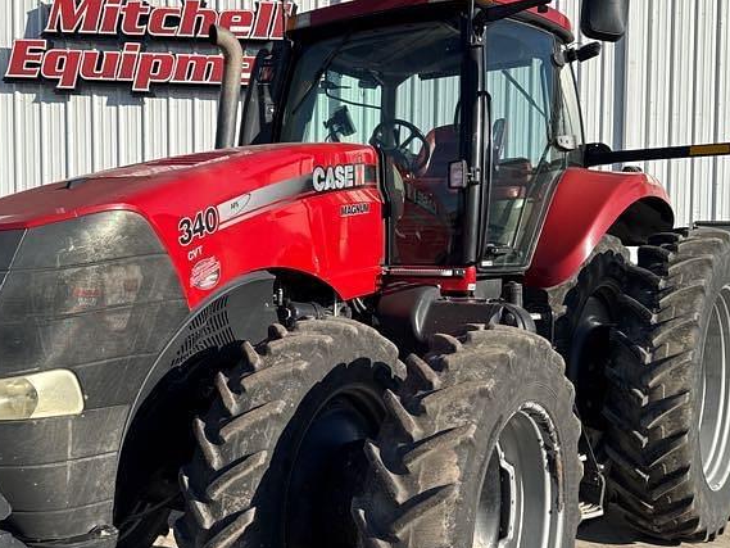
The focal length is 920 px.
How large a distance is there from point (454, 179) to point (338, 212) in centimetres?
59

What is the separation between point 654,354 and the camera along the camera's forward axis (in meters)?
4.28

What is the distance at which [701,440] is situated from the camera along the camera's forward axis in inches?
203

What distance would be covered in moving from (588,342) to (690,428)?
642mm

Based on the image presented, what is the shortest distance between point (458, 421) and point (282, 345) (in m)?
0.59

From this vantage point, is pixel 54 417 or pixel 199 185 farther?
pixel 199 185

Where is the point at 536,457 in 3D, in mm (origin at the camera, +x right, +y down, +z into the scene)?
(595, 640, 3239)

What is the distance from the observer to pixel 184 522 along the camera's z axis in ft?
8.71

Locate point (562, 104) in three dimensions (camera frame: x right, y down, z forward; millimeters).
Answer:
(995, -854, 4849)

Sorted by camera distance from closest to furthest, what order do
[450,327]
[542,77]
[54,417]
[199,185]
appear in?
1. [54,417]
2. [199,185]
3. [450,327]
4. [542,77]

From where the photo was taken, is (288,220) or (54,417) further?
(288,220)

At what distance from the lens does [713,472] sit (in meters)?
5.11

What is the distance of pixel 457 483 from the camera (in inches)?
100

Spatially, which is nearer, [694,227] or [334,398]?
[334,398]

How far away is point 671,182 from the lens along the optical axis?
1041cm

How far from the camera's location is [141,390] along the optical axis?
107 inches

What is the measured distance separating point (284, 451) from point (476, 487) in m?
0.58

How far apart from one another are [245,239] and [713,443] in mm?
3332

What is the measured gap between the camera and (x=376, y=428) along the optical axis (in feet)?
10.8

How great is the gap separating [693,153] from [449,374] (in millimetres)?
2779

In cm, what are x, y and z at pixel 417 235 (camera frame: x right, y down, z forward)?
(22, -16, 404)

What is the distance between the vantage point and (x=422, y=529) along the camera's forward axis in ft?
8.14

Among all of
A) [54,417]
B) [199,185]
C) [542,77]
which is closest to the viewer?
[54,417]
